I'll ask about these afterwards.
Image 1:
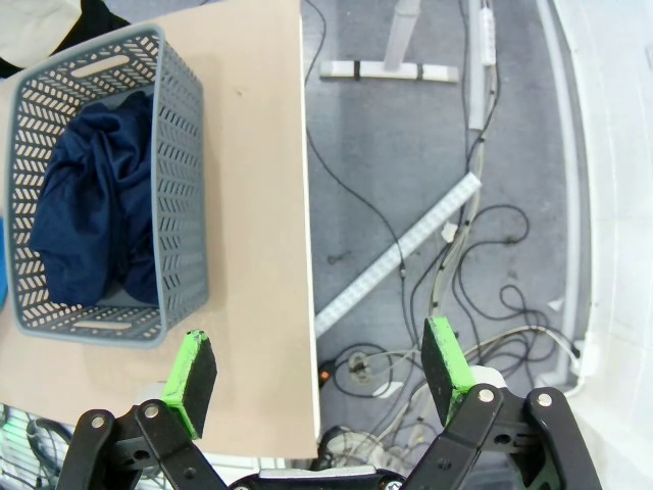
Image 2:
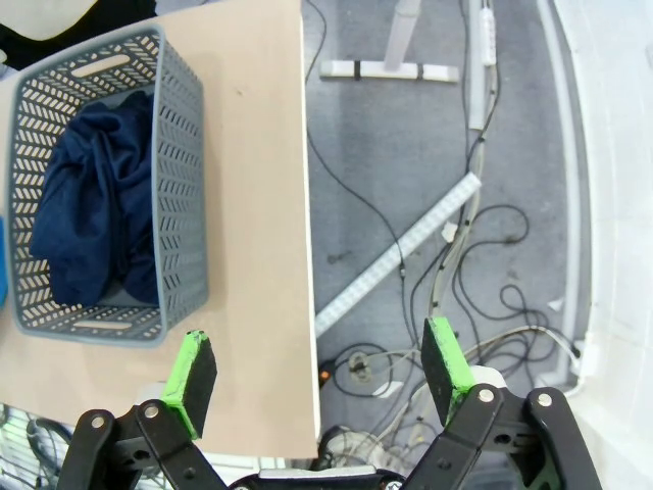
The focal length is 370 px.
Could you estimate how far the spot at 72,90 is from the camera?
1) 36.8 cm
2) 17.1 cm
1
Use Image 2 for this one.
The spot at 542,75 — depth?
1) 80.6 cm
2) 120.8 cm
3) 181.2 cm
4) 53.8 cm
2
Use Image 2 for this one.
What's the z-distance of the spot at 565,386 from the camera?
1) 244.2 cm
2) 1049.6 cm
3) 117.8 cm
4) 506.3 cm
3
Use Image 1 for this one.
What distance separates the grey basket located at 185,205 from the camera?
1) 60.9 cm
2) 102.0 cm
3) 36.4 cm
3
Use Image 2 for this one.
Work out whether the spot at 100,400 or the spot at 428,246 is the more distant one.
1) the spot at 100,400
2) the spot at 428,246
2
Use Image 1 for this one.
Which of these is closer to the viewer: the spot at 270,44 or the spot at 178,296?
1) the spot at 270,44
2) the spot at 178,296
2
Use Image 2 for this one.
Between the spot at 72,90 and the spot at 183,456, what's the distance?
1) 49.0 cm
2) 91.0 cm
1
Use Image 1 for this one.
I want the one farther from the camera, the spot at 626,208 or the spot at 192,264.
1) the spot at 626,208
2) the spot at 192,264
1
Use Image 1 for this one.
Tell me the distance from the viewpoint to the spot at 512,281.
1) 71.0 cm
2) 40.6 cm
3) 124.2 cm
3
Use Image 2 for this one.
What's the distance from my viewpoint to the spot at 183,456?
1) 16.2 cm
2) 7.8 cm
2
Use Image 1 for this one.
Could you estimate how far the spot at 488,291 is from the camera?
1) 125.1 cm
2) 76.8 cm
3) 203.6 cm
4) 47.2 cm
1
